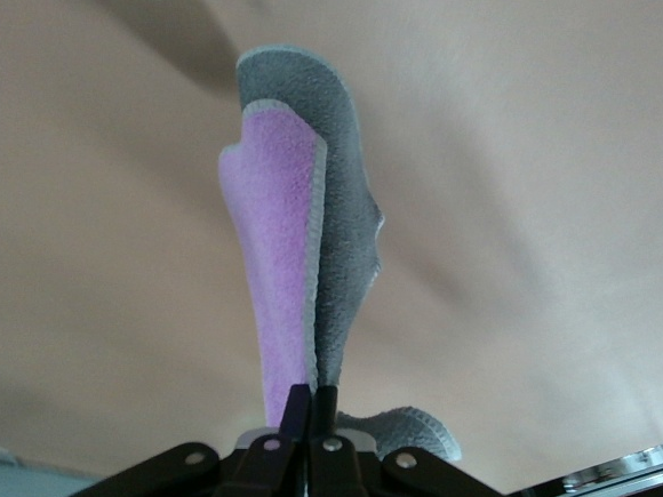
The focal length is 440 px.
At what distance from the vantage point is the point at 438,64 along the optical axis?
37.0 centimetres

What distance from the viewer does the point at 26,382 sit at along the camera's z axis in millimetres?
593

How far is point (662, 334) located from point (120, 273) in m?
0.878

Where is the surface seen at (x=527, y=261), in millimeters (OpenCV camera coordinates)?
(255, 17, 568)

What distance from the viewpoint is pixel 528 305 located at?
63.9 cm

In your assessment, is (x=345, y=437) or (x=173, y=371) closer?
(x=345, y=437)

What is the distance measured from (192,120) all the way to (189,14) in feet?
0.270

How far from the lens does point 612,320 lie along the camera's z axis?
709mm

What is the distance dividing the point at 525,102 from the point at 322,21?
20.2cm

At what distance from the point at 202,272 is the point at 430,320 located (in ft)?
1.060

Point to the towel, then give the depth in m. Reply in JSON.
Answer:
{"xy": [296, 288], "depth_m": 0.182}

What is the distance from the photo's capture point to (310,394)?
15.2 centimetres

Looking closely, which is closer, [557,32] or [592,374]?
[557,32]

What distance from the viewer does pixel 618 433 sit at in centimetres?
113.5

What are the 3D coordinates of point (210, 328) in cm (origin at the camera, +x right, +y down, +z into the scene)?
(-15.4, 10.3, 56.8)

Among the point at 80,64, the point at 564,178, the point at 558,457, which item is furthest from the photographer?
the point at 558,457

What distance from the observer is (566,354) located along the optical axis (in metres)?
0.769

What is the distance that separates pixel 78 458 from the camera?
2.536 ft
